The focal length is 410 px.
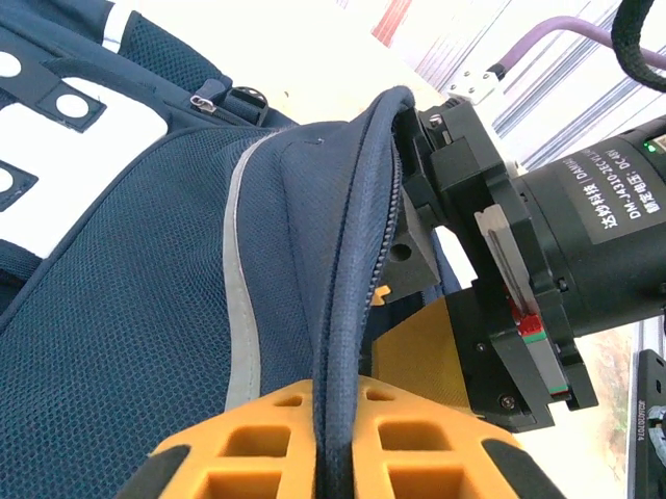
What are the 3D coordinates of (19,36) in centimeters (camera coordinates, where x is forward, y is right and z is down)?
(21.9, -16.8, -11.4)

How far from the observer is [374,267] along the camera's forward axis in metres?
0.080

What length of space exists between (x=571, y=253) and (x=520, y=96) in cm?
52.6

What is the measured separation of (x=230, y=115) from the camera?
0.268m

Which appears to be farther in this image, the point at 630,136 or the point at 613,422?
the point at 613,422

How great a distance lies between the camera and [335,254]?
0.079 metres

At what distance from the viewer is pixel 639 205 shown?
0.359ft

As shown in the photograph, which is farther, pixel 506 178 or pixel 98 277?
pixel 98 277

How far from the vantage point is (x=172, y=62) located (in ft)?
0.919

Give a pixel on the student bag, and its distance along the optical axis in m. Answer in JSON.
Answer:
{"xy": [134, 312], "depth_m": 0.154}

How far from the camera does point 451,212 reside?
0.117 metres

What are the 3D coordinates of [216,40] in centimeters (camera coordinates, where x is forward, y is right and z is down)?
(40.0, -11.1, -20.6)

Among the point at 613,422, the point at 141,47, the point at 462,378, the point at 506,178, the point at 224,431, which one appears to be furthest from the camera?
the point at 613,422

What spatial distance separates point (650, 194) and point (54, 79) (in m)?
0.263

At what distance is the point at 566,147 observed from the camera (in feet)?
1.838

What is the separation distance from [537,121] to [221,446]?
2.031ft

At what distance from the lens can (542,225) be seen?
0.388ft

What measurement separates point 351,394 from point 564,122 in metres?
0.604
